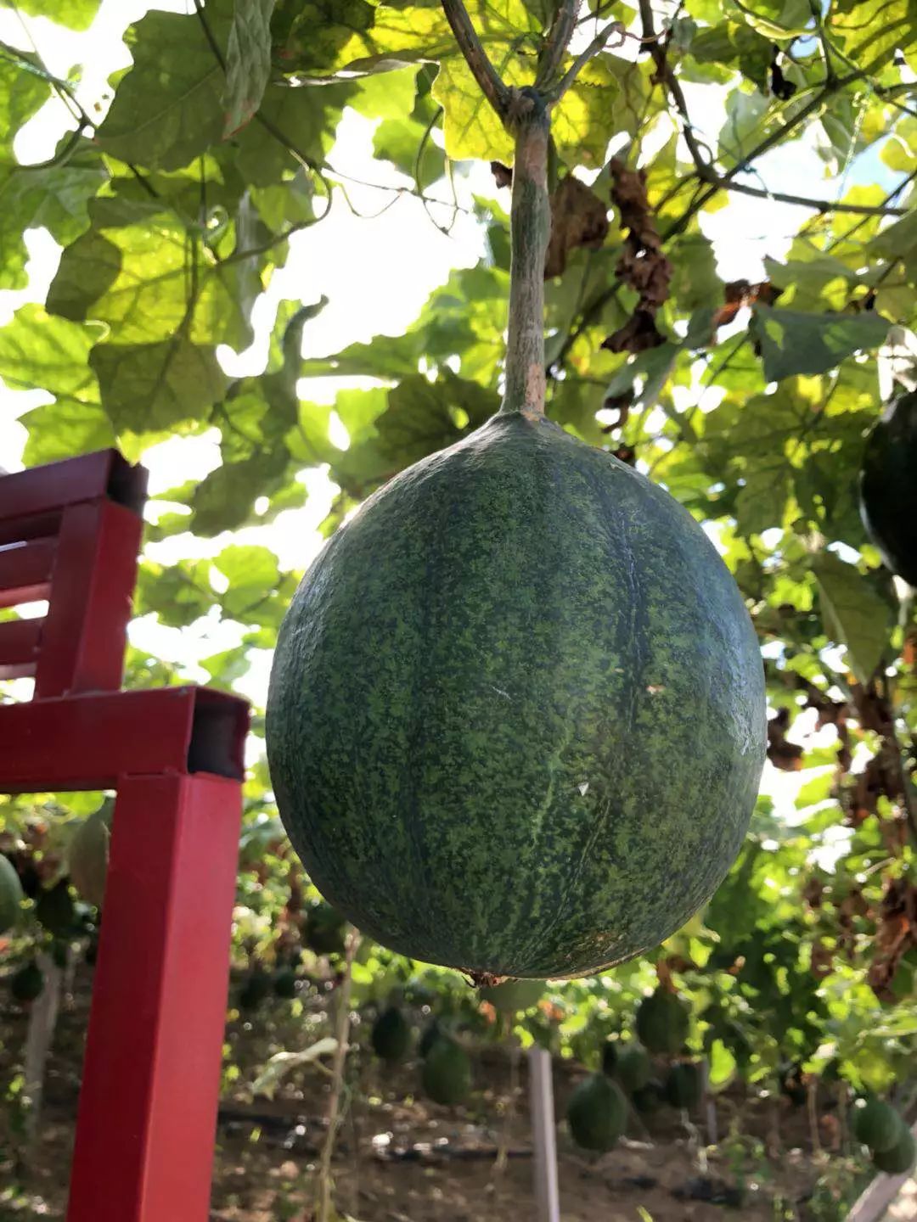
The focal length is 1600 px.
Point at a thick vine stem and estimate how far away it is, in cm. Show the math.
Location: (527, 253)
Endpoints: (525, 412), (532, 89)
Size in pixels = √((532 - 525)² + (412 - 89)²) = 323 px
Real size ≈ 6.6 cm
Distance from the camera = focal length × real size / size in pixels = 1600 × 6.6 / 323 = 32.7 cm
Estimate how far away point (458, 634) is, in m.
0.29
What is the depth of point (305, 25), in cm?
44.0
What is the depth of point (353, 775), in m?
0.30
